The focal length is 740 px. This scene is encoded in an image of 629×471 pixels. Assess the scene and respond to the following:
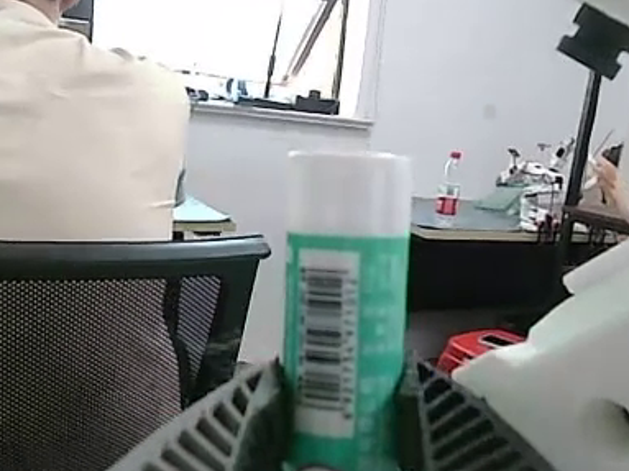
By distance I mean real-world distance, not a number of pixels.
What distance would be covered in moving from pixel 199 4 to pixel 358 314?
7.780ft

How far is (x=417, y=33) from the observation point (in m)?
2.639

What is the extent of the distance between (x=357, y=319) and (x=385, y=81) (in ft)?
8.453

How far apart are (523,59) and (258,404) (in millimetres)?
2933

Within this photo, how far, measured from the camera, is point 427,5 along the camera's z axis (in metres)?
2.631

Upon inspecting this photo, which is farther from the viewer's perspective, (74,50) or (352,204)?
(74,50)

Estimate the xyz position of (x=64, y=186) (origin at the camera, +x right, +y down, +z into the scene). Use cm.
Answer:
(-25.3, -5.0, 76.4)

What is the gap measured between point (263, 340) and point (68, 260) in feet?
6.724

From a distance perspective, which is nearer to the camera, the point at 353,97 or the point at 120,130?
the point at 120,130

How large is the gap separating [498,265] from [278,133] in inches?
36.39

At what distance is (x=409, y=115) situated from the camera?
269.2cm

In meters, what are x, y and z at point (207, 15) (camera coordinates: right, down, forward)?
(-0.337, -0.696, 2.366)

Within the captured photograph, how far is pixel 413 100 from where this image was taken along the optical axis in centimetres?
268.5

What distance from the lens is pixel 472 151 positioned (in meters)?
2.832

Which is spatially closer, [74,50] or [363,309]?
[363,309]

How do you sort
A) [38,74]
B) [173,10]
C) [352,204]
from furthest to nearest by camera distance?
1. [173,10]
2. [38,74]
3. [352,204]

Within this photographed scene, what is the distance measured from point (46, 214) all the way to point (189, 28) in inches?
67.79

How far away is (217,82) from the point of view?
242.2cm

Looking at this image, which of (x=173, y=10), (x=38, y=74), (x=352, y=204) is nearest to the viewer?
(x=352, y=204)

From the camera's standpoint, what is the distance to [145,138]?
0.834m

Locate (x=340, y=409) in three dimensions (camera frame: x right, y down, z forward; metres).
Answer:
(0.004, 0.029, 0.125)

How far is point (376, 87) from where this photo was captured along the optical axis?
2.616m

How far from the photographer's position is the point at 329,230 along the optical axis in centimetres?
12.1
